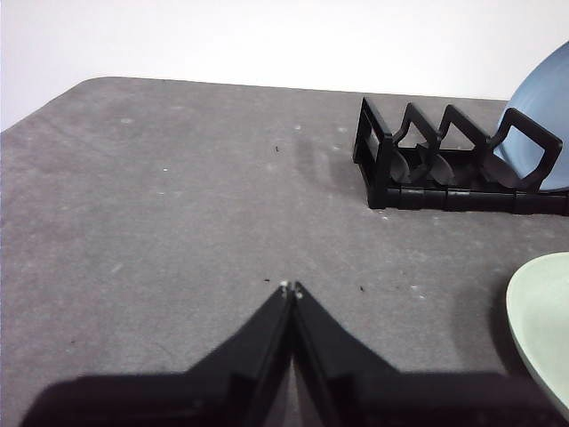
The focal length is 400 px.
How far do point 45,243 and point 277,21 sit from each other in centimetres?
53.7

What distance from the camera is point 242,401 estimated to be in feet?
0.21

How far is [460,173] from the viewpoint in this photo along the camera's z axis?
18.02 inches

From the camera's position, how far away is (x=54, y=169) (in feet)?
1.41

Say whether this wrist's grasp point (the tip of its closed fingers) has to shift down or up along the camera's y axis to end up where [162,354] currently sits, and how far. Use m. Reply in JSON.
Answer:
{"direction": "down", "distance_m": 0.059}

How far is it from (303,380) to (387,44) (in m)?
0.72

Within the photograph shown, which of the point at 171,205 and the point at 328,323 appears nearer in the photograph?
the point at 328,323

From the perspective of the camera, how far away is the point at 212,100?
656mm

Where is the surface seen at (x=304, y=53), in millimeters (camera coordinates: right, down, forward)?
(23, -286, 723)

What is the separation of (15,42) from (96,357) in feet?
2.28

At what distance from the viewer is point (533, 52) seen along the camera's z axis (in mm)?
720

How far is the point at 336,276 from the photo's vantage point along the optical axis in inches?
12.57

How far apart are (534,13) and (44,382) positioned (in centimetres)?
83.9

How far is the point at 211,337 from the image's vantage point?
26.1cm

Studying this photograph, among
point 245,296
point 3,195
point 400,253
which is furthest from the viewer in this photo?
point 3,195

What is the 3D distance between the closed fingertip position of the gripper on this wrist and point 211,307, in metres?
0.17

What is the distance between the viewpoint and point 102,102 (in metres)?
0.61

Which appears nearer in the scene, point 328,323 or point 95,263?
point 328,323

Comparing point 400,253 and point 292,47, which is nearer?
point 400,253

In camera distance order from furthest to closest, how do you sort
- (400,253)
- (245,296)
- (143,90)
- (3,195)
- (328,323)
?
(143,90) > (3,195) > (400,253) > (245,296) > (328,323)

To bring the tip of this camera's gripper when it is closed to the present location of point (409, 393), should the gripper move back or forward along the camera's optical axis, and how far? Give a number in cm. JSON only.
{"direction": "back", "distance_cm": 7.9}

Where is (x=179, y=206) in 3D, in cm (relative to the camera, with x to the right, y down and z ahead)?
(-10.8, -0.7, 38.8)

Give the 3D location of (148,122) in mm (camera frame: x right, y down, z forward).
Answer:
(-197, -127, 559)

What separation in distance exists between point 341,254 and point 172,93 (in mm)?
467

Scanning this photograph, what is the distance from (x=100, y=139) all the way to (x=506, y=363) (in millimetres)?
485

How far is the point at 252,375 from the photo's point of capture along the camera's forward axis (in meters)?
0.08

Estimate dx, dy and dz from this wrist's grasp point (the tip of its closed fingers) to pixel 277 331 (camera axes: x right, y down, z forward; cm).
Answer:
(-0.3, 0.1, -3.6)
